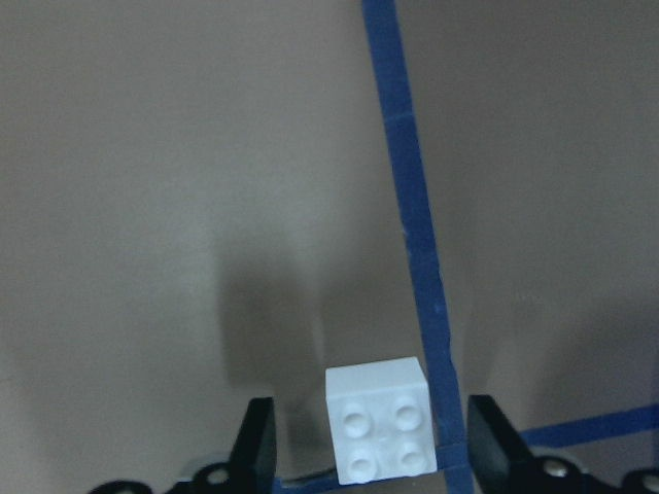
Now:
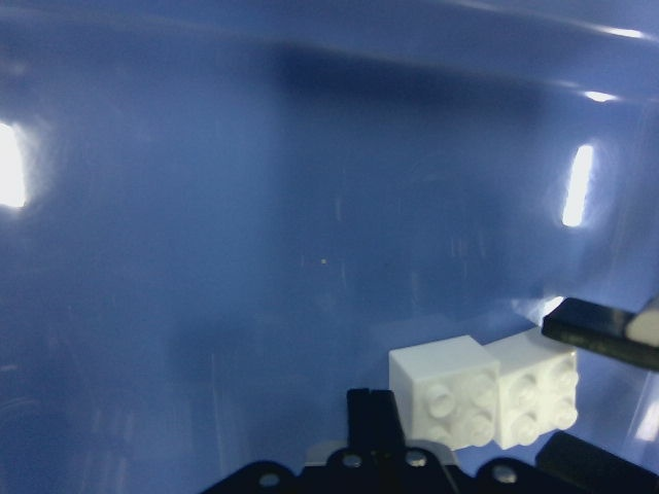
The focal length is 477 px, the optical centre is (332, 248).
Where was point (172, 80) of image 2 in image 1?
out of view
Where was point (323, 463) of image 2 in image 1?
on the gripper
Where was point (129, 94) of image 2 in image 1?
out of view
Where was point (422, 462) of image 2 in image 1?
on the gripper
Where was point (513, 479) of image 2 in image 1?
on the gripper
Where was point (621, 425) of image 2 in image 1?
out of view
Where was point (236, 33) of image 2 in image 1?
out of view
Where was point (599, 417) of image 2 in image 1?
out of view
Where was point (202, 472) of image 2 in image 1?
out of view
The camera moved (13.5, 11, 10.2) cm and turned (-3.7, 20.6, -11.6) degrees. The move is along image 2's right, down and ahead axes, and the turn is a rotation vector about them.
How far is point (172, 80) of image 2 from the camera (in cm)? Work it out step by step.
Match in image 1: out of view, so can't triangulate
Depth ~ 12.1 cm
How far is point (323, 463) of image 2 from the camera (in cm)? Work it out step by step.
Match in image 1: it moves with the camera, so can't triangulate
Depth ~ 11.4 cm
